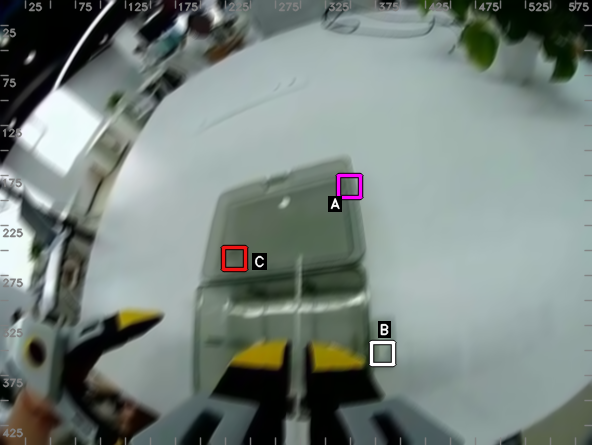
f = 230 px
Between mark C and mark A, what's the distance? Straight-line distance, mark C to mark A: 13.5 centimeters.
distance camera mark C The distance between the lens and mark C is 22.8 centimeters.
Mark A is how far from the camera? Looking through the camera, mark A is about 21.4 centimeters away.
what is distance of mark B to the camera The estimated depth of mark B from the camera is 12.7 centimeters.
